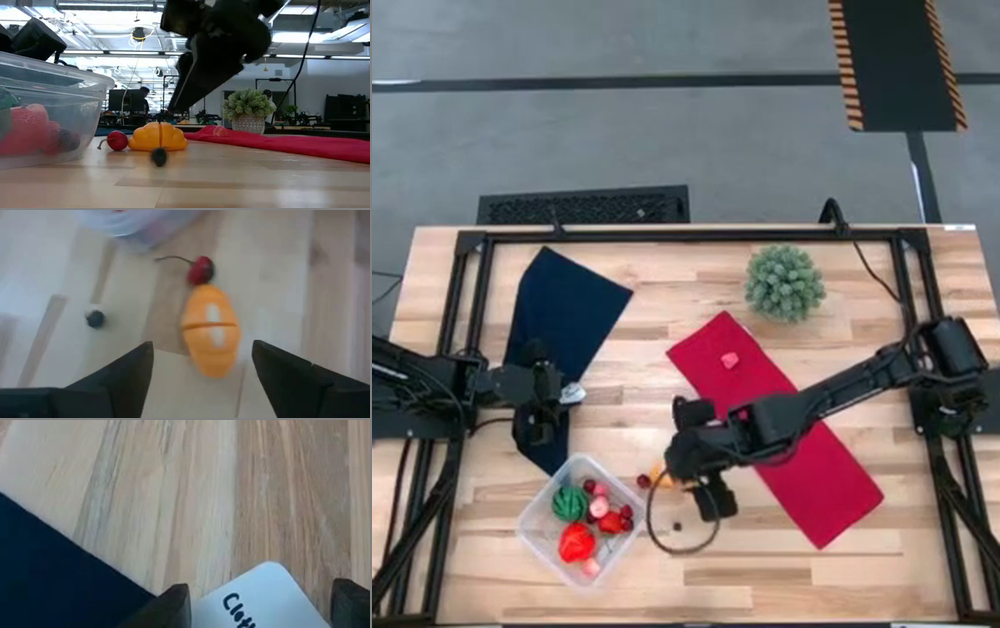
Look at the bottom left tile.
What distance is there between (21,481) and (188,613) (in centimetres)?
9.6

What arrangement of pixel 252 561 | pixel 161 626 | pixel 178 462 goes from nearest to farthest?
pixel 161 626 < pixel 252 561 < pixel 178 462

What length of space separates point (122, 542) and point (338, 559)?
0.220ft

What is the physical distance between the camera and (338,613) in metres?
0.10

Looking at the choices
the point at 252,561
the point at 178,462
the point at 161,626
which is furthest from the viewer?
the point at 178,462

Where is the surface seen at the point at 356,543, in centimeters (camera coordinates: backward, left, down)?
(-11.6, -4.9, 0.6)

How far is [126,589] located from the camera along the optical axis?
0.13 m

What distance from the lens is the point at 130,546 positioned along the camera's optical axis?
13.6cm

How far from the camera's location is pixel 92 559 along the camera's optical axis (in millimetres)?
136

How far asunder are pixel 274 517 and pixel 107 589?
0.06m

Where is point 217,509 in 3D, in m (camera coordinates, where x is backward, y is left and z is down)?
(-0.134, -0.011, -0.005)

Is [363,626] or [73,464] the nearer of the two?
[363,626]

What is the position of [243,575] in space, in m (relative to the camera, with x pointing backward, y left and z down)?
(-0.118, -0.017, 0.015)

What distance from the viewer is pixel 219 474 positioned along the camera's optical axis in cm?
14.1

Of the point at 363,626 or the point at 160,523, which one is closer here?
the point at 363,626

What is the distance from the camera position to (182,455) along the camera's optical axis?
14.9cm

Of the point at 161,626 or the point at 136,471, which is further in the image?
the point at 136,471

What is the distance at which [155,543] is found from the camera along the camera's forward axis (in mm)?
134

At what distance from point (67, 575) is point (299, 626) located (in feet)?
0.24

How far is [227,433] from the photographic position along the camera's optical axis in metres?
0.15

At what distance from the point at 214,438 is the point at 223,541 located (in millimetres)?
41

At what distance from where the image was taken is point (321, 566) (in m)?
0.12

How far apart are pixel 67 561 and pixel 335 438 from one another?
3.77 inches
